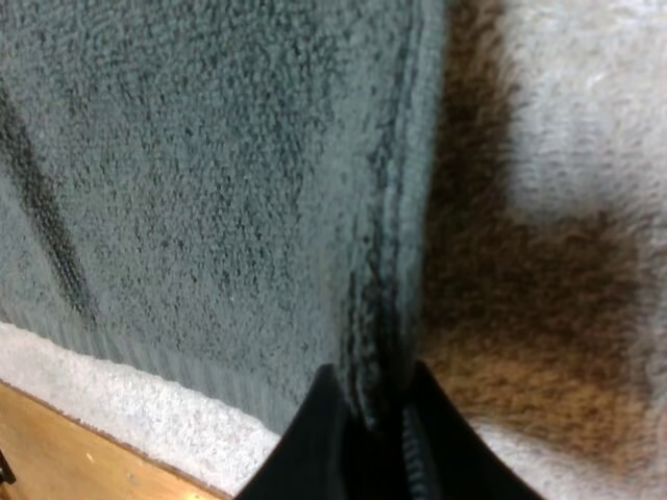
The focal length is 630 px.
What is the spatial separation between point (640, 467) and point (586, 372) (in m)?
0.020

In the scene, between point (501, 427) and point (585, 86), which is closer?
point (585, 86)

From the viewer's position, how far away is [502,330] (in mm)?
113

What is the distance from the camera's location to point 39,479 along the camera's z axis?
13.96 inches

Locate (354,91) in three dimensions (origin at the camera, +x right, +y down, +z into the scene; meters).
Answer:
(0.002, -0.028, 0.106)

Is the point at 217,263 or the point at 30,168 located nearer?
the point at 217,263

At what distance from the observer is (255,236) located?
0.140 m

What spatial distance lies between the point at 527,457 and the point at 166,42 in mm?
109

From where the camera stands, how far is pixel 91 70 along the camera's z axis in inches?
5.93

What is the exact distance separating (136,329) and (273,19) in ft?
0.386

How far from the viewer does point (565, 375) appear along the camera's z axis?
109mm

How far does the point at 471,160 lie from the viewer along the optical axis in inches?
3.97

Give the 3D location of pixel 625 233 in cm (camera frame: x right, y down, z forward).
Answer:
(4.1, -0.4, 9.2)

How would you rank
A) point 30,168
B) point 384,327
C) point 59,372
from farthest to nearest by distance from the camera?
point 59,372, point 30,168, point 384,327

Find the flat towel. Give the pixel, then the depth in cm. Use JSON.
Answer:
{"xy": [210, 188], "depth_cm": 14.2}

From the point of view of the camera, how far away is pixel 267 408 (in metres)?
0.170

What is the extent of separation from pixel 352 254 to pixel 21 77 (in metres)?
0.116

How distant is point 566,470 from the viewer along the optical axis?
0.119 meters
